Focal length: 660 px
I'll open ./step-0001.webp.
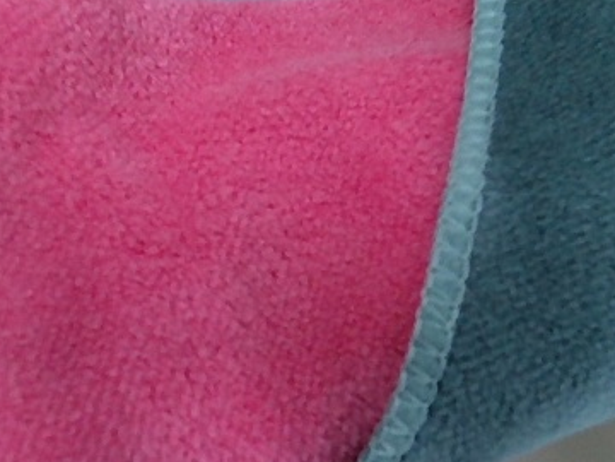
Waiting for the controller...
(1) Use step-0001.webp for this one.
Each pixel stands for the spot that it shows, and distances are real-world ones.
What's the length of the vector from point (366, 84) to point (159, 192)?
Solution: 4 cm
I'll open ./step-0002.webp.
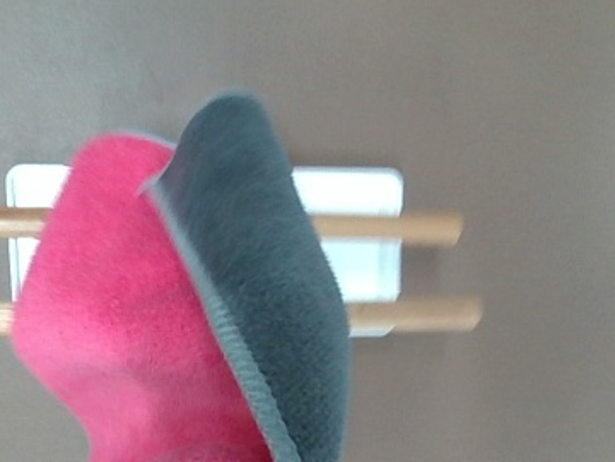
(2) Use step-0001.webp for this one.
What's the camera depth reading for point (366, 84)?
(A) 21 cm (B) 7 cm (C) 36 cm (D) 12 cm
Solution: D
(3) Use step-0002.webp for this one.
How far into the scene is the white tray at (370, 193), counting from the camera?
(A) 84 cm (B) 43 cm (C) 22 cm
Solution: B
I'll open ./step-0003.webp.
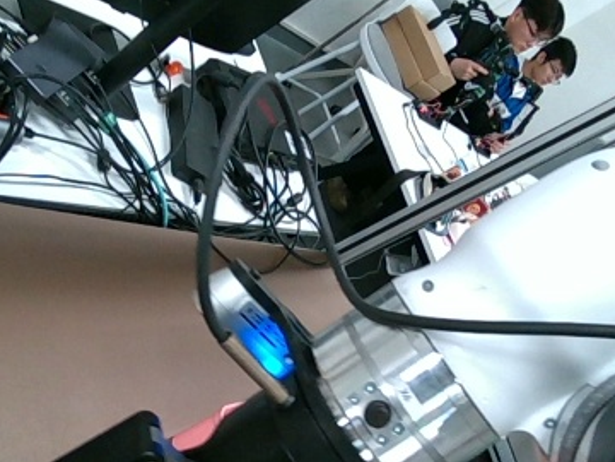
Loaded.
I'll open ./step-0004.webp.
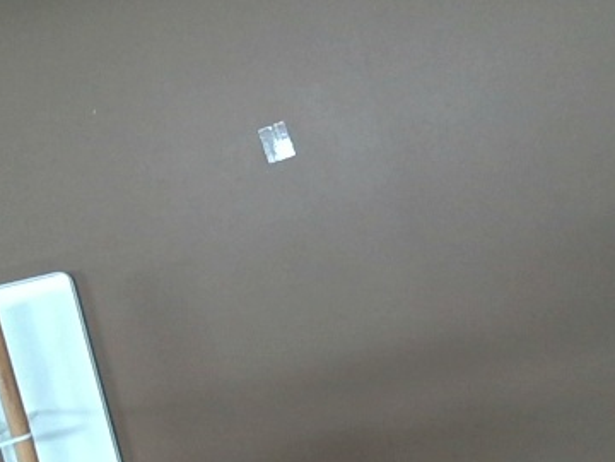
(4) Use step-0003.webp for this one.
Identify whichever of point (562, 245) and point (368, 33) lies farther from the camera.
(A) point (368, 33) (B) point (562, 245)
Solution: A
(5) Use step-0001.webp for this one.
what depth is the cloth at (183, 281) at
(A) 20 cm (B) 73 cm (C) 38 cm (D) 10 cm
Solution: D
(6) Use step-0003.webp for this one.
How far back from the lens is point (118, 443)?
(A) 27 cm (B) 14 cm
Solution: A
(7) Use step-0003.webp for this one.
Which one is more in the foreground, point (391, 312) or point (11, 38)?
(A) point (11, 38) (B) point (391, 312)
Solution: B
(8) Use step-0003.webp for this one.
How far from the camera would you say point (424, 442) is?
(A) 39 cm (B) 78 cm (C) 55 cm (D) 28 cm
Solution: D
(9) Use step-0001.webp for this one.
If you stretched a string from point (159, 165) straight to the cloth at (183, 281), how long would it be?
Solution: 2 cm
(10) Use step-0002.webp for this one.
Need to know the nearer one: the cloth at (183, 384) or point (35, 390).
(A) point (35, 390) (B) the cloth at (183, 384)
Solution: B
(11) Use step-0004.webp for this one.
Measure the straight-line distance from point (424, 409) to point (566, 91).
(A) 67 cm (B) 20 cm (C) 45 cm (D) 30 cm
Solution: D
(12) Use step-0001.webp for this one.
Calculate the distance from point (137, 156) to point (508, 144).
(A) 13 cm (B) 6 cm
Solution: B
